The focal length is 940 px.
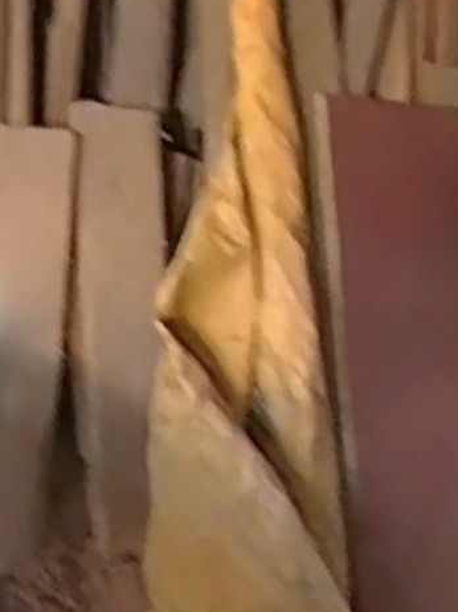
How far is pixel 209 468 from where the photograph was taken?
160.2 centimetres

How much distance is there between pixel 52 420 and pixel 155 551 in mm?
303

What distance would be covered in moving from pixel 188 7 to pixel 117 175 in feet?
1.514

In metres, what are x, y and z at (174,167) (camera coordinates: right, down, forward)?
(-0.112, -0.281, 1.923)

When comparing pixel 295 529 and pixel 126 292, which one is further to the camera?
pixel 126 292

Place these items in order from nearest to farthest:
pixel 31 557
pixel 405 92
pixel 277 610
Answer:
pixel 277 610
pixel 31 557
pixel 405 92

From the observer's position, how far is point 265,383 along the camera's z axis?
5.636 ft

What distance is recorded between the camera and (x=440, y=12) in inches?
86.91

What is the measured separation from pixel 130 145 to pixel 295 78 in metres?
0.379

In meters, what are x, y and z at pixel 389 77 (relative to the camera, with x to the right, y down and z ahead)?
(0.359, -0.510, 2.127)

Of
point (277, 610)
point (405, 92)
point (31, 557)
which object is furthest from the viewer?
point (405, 92)

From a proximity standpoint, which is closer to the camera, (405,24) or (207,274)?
(207,274)

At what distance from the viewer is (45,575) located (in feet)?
5.507

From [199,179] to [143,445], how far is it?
55.7cm

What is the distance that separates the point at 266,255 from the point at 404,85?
2.094ft

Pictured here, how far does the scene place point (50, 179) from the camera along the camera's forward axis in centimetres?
175.6

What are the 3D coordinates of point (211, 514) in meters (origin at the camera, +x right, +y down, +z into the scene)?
(-0.030, 0.350, 1.579)

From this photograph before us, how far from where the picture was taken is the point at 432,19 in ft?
7.108

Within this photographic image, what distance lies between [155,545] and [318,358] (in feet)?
1.475

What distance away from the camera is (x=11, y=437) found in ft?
5.571

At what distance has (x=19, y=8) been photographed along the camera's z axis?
70.06 inches

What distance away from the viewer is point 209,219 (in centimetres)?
170.2

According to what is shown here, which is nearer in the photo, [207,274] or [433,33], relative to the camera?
[207,274]
